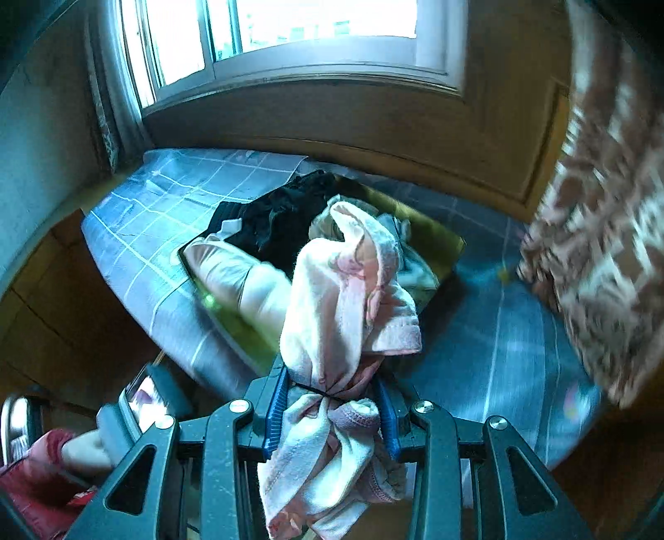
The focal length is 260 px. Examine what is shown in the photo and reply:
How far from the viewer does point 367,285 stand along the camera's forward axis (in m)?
0.099

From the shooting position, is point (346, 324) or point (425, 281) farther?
point (425, 281)

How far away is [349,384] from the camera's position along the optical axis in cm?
9.9

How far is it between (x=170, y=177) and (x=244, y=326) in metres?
0.582

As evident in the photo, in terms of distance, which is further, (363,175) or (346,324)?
(363,175)

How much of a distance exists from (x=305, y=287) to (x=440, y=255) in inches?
10.28

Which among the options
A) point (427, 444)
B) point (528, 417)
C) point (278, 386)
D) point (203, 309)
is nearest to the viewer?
point (427, 444)

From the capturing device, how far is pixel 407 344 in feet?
0.312

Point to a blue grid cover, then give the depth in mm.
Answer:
(498, 332), 263 mm

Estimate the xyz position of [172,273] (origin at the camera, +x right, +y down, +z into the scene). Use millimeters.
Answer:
(-254, -24, 354)

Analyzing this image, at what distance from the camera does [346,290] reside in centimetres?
10.1

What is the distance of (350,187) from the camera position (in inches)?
15.03

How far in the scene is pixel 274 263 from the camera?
0.335 meters

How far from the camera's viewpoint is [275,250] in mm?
337

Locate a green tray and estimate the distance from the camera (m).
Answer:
[439,236], 0.313 m

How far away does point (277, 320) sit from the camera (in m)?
0.250

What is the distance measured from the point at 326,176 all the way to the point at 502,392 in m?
0.388

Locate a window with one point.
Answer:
(290, 25)

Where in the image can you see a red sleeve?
(43, 484)

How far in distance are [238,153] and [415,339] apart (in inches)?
26.50

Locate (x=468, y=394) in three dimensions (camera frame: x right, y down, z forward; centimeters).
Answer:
(14.8, 11.3, 22.7)
